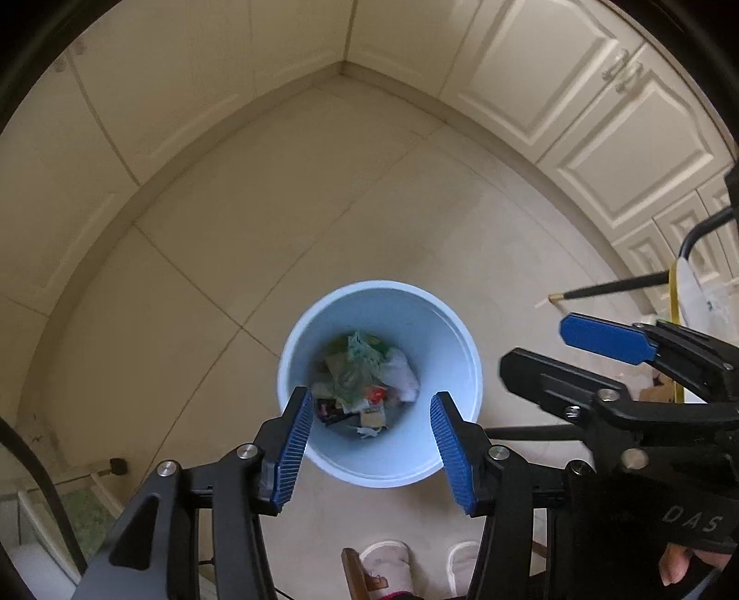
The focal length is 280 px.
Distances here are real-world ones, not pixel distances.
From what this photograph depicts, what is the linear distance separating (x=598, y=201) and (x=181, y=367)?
1308 millimetres

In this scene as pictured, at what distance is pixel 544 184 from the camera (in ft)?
2.525

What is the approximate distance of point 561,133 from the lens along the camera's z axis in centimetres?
61.2

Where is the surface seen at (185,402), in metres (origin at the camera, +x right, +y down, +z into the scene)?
(-0.369, 0.158, 0.478)

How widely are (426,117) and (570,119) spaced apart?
47.6 cm

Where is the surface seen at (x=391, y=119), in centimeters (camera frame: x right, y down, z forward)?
(6.5, -61.8, 71.3)

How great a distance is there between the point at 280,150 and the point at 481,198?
0.550m

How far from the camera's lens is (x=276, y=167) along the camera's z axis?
610 millimetres

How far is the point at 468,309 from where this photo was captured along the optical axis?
0.611 m

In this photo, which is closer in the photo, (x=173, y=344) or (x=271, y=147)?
(x=173, y=344)

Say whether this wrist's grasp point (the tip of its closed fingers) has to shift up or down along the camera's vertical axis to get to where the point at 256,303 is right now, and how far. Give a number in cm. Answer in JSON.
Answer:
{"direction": "up", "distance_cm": 7.4}

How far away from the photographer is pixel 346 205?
0.612 m

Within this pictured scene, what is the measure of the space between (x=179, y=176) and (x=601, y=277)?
4.308 ft

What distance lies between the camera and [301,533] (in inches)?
18.28

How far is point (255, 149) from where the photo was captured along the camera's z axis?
615 millimetres

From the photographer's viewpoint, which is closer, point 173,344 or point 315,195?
point 173,344

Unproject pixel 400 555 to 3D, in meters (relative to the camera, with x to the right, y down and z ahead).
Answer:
(0.061, 0.472, 0.447)

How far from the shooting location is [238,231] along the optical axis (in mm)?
560

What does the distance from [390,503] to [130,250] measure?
838 millimetres

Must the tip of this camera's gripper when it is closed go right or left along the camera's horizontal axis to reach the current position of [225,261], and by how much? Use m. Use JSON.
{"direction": "left", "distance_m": 0.303}

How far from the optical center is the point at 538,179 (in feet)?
2.524

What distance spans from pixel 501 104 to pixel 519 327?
0.732 m

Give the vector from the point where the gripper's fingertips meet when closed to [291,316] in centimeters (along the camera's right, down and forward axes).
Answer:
(-15.2, -4.9, 41.1)

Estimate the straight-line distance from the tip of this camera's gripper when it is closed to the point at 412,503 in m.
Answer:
0.520

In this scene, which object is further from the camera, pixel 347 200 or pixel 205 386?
pixel 347 200
